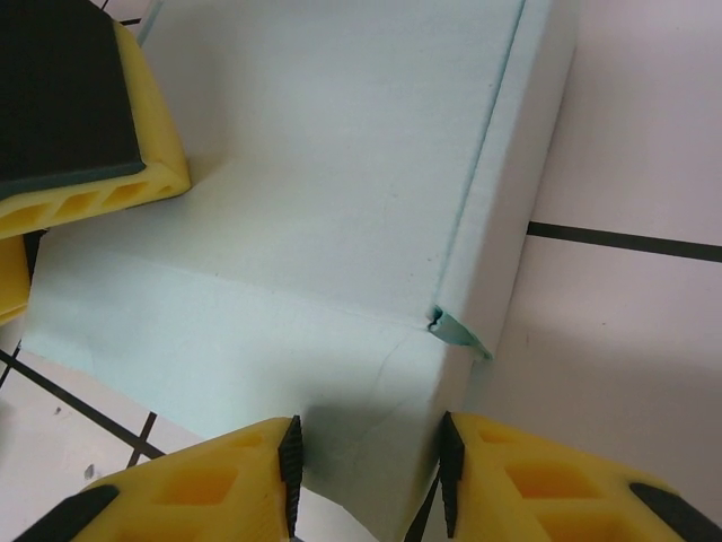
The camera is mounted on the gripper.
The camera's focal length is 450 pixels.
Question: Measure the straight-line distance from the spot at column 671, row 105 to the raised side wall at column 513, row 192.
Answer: 2.3 in

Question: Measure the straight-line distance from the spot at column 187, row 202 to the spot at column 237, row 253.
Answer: 1.0 in

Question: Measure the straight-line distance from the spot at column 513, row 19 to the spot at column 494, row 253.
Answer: 2.0 in

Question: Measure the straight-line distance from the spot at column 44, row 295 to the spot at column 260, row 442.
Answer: 4.5 in

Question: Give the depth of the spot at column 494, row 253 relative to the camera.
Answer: 3.7 in

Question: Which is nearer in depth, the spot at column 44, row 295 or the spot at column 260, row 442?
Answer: The spot at column 260, row 442

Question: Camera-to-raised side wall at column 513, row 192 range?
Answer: 3.9 in

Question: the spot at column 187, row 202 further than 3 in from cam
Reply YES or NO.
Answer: YES

